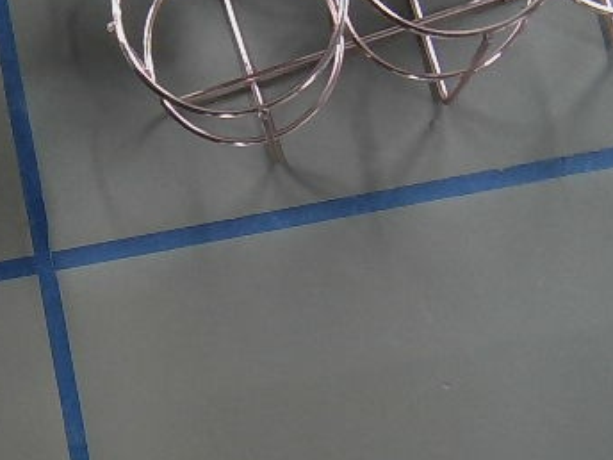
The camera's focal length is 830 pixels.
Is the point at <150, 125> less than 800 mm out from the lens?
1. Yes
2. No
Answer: 1
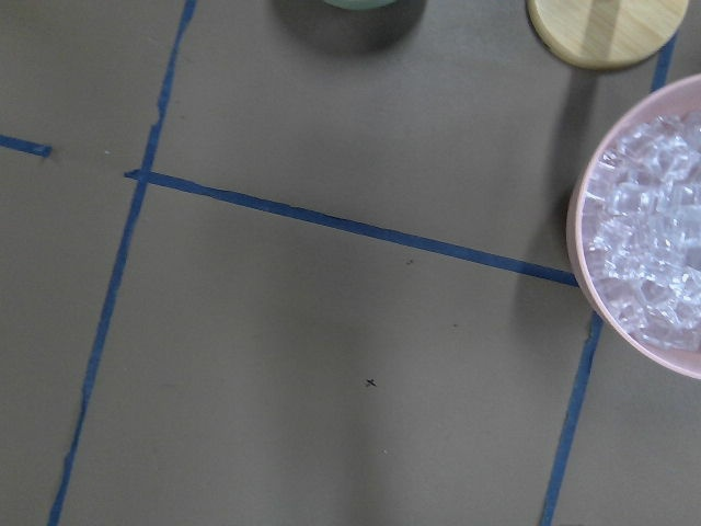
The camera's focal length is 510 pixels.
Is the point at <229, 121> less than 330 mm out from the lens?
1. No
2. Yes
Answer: 1
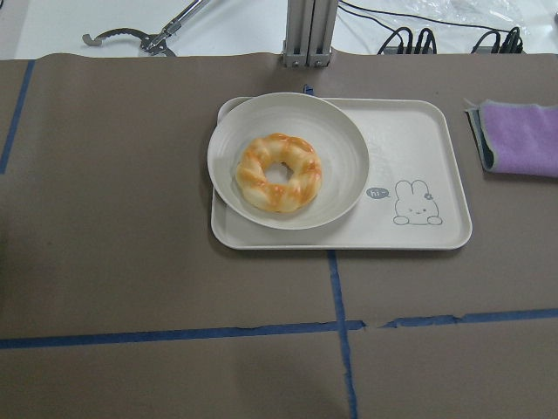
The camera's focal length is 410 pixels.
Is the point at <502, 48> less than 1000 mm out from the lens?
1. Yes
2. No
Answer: 1
